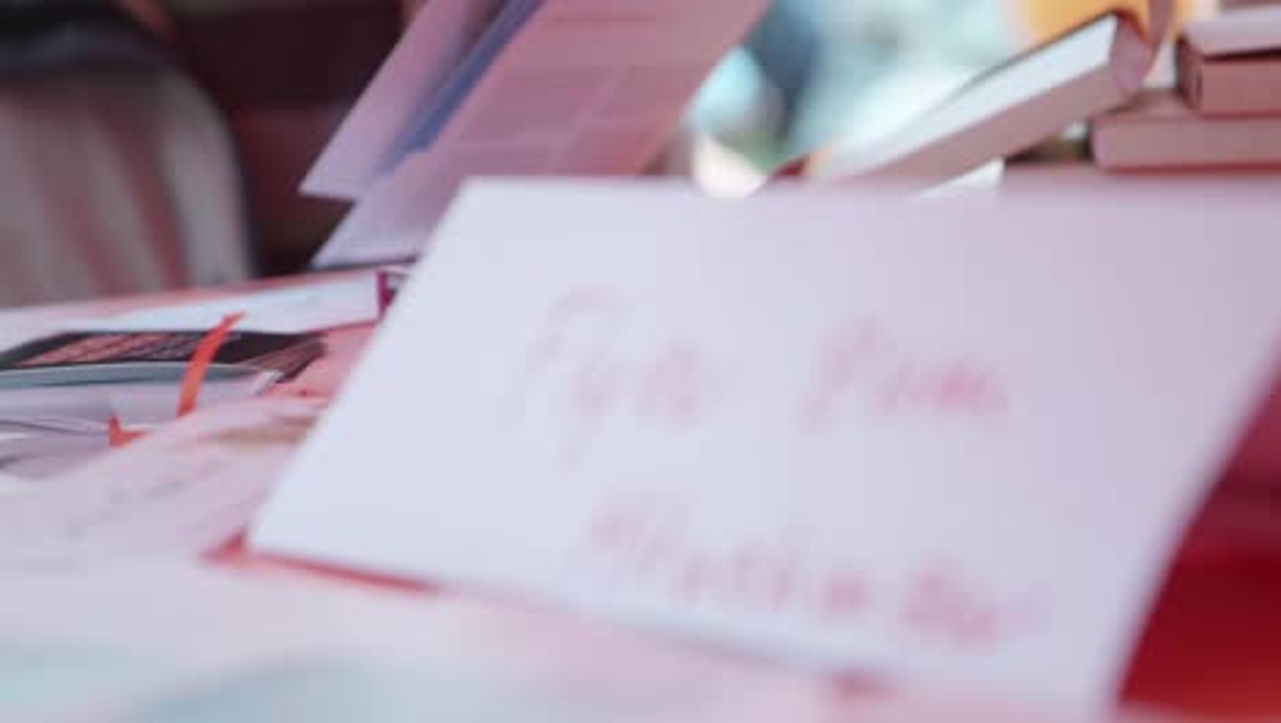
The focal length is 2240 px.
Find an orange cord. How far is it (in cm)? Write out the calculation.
Position in the image: (190, 379)
Edge pixels: (116, 447), (242, 316)
Apparent size = √((242 - 116)² + (447 - 316)²) = 182 px
Actual size ≈ 8.0 cm
Distance from the camera = focal length × actual size / apparent size = 2240 × 8.0 / 182 = 98.5 cm
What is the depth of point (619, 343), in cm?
63.9
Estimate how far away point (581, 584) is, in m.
0.618
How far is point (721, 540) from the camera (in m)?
0.611
